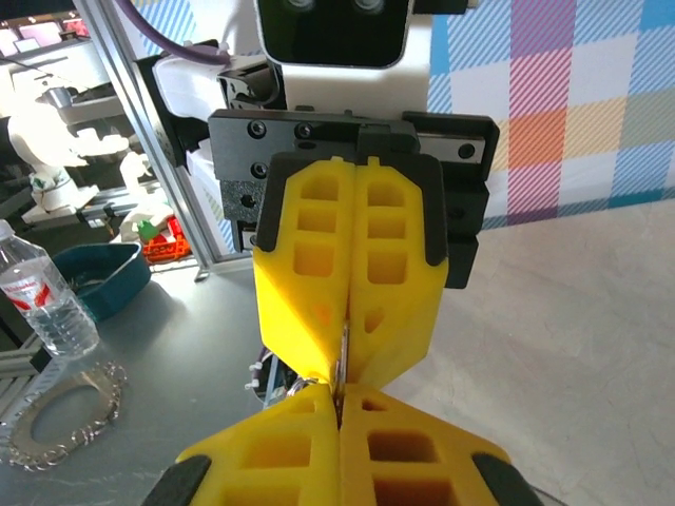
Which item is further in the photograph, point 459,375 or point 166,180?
point 166,180

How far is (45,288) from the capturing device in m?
0.575

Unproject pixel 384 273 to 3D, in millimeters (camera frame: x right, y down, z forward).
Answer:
(13, 5, 108)

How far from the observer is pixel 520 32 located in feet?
1.905

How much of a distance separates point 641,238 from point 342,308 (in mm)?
666

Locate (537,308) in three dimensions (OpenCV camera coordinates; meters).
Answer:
(0.262, 0.069, 0.528)

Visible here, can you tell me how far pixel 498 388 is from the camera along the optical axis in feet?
1.459

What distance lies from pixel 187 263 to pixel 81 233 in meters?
0.539

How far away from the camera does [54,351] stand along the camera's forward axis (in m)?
0.634

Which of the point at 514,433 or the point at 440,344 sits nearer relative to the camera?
the point at 514,433

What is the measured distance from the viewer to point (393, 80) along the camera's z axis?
0.488 ft

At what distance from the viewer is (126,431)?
502mm

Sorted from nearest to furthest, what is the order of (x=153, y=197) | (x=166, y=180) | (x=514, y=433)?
(x=514, y=433), (x=166, y=180), (x=153, y=197)

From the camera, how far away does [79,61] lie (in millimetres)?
783

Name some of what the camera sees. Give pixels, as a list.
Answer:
- water bottle (42,300)

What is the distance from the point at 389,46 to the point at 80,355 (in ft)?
2.287

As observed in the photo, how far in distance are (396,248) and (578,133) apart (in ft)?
2.289

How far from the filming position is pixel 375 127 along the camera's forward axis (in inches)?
5.53
